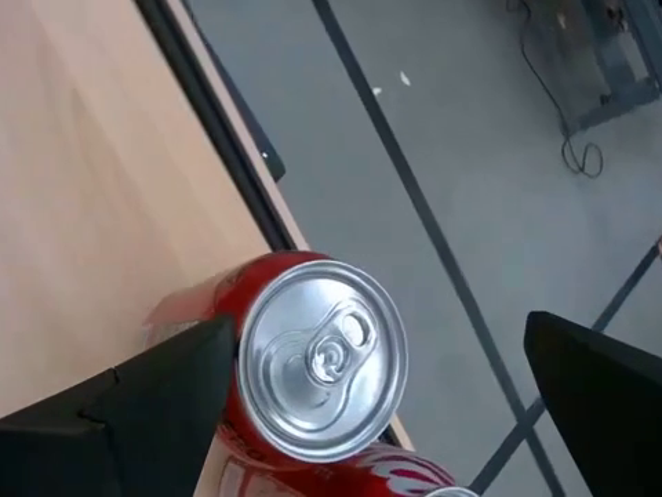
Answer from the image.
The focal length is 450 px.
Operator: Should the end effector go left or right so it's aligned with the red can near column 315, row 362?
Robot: left
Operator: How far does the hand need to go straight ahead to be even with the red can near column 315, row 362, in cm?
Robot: 0.8 centimeters
